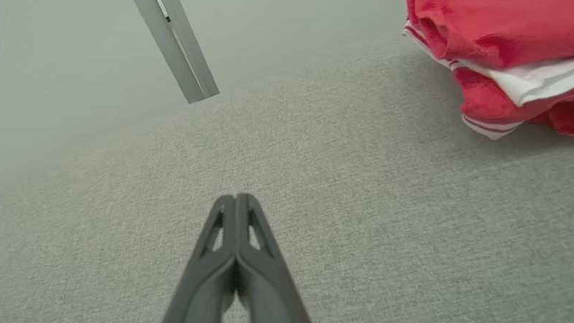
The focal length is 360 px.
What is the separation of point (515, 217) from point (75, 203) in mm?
340

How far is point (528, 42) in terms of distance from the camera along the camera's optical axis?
8.05 inches

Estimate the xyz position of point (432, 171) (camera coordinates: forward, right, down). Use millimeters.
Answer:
(231, 85, 6)

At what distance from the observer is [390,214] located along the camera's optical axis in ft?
0.70

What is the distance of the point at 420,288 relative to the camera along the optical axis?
178 mm

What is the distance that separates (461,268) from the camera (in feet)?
0.60

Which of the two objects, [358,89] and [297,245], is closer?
[297,245]

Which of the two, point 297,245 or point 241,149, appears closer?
point 297,245

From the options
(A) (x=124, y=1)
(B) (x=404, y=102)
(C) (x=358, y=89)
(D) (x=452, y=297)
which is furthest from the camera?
(A) (x=124, y=1)

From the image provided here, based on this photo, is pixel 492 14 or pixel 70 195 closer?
pixel 492 14

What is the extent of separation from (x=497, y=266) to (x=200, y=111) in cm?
31.6

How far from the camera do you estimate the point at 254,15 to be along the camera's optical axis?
0.67 meters

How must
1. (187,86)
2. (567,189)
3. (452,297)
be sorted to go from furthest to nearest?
1. (187,86)
2. (567,189)
3. (452,297)

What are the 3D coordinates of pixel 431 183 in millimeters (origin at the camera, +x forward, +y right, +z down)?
(224, 83, 13)

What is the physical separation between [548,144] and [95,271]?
0.30 meters

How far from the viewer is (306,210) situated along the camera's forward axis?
231 millimetres

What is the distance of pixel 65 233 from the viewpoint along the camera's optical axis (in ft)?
0.93

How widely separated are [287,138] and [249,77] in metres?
0.47

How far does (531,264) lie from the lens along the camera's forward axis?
17.6 cm

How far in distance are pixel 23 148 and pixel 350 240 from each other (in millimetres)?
878

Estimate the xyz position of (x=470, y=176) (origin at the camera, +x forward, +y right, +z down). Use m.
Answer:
(0.221, 0.103, 0.009)

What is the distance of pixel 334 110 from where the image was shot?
1.018ft

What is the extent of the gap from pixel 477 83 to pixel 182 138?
0.25 m
